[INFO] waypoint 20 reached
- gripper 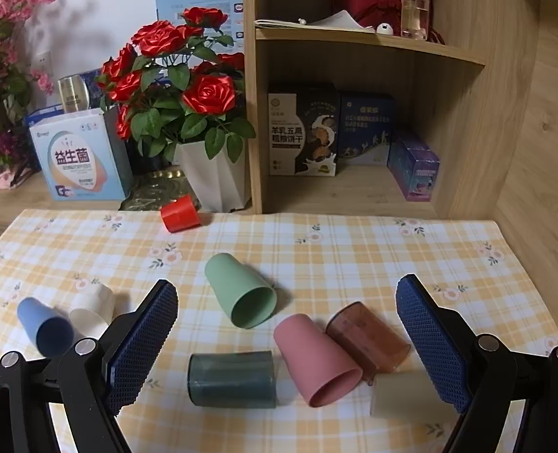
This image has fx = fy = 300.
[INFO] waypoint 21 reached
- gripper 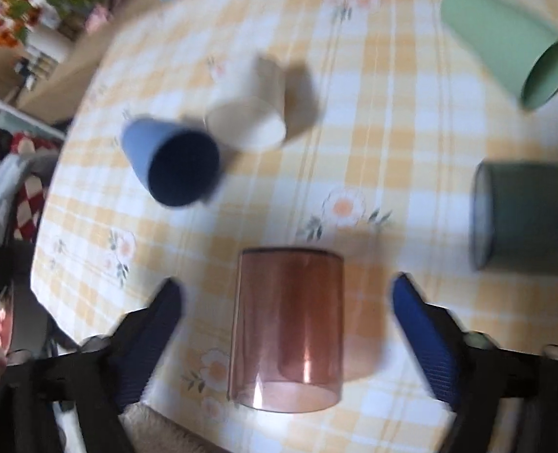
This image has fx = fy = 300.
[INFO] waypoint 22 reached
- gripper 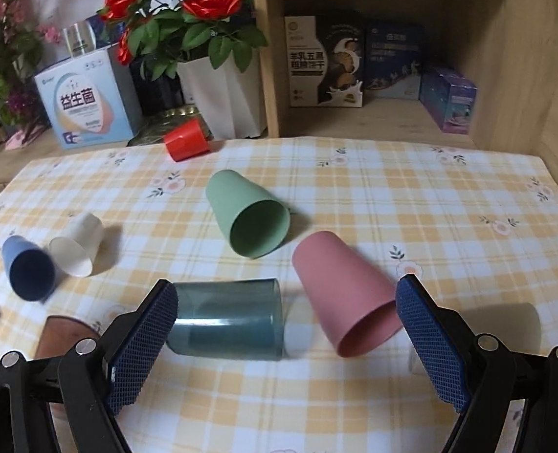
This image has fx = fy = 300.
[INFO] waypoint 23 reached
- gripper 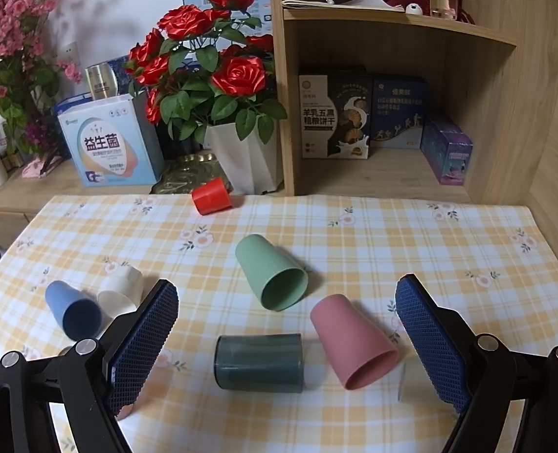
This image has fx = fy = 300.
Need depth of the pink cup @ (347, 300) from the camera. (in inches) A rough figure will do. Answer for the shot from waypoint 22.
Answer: I'd say 8 in.
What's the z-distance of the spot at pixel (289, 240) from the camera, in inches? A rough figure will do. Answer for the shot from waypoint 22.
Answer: Around 13 in.
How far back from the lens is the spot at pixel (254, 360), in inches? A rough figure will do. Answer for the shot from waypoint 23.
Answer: Somewhere near 11 in.
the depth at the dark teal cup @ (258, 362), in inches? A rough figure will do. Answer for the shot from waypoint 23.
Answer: That's 11 in.
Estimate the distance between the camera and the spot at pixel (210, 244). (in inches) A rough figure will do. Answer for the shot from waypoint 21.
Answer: Roughly 10 in from the viewpoint.
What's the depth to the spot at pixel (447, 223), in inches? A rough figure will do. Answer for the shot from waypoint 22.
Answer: The spot at pixel (447, 223) sits about 13 in away.
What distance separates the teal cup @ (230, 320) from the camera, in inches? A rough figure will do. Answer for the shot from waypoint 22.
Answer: Approximately 8 in.
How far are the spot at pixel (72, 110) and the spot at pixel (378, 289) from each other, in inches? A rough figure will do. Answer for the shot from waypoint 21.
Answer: Roughly 55 in.
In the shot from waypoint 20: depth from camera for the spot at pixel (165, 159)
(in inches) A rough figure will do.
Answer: 32 in from the camera.
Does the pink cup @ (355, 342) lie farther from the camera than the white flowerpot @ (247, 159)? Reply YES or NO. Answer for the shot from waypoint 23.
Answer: NO
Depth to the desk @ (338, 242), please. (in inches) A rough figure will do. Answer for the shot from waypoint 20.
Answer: About 21 in.
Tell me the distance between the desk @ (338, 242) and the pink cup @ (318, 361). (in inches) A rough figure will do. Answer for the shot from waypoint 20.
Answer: Estimated: 11 in.
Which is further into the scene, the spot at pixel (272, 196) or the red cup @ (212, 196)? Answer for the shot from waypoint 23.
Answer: It would be the spot at pixel (272, 196).
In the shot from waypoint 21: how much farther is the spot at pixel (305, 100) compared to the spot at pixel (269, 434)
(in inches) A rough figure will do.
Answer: Just about 2 in.
